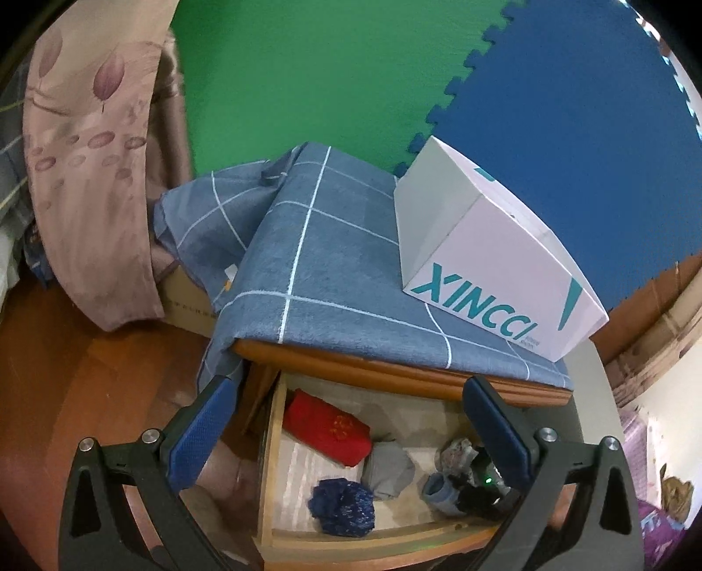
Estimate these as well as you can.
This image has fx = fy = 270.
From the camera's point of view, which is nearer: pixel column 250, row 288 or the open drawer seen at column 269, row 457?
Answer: pixel column 250, row 288
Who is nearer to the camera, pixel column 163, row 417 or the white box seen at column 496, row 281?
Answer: the white box seen at column 496, row 281
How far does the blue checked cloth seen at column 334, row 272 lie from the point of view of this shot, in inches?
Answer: 8.6 inches
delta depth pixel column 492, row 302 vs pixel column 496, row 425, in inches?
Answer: 6.6 inches
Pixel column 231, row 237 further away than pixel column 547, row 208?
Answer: no
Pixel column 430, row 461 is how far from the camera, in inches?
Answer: 15.2 inches
